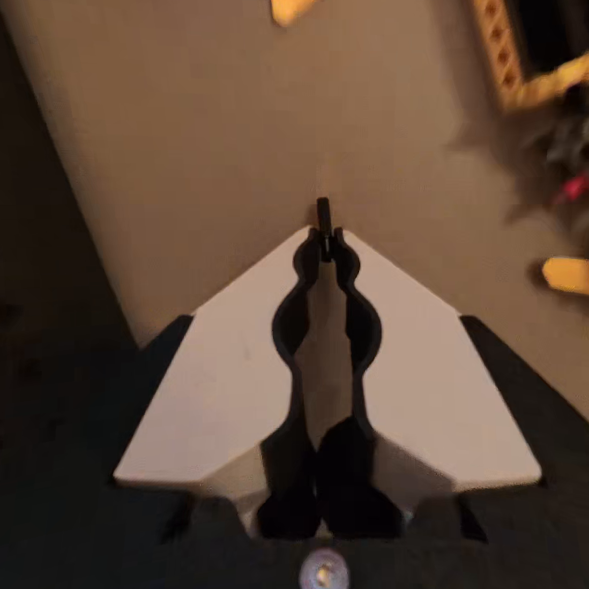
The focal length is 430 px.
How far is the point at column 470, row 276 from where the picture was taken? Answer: The camera is 163 millimeters from the point at column 470, row 276.
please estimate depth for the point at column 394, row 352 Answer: Somewhere near 85 millimeters.
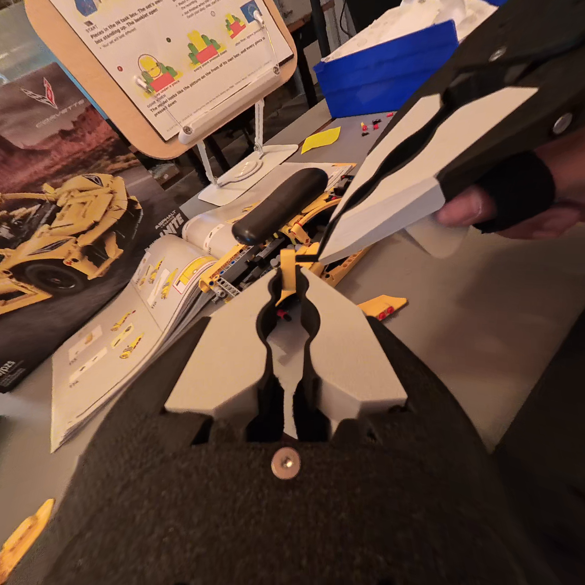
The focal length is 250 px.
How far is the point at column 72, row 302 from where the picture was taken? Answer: The camera is 383 millimeters from the point at column 72, row 302.
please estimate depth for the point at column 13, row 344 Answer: Somewhere near 349 millimeters.
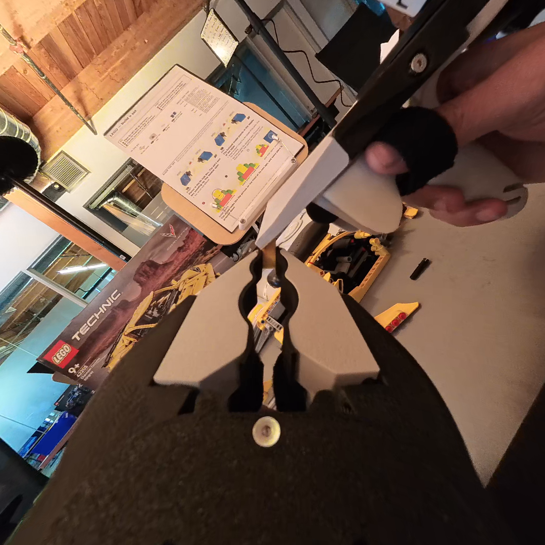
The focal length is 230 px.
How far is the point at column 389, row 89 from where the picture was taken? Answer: The camera is 90 millimeters from the point at column 389, row 89.
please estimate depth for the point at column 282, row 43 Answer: Somewhere near 3887 millimeters.
